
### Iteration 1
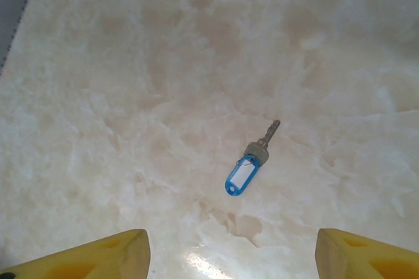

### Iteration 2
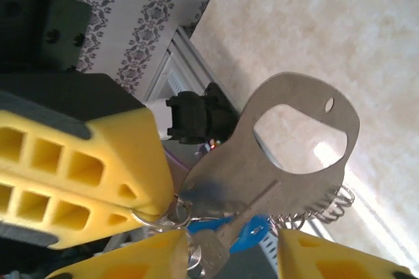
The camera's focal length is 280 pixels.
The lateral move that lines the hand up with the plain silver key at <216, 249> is 0.6 centimeters left.
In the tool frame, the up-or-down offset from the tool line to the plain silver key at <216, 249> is 2.0 centimeters down.
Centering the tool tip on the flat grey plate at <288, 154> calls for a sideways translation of 9.8 centimeters right.
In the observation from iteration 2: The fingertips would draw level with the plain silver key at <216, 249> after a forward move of 1.6 centimeters.
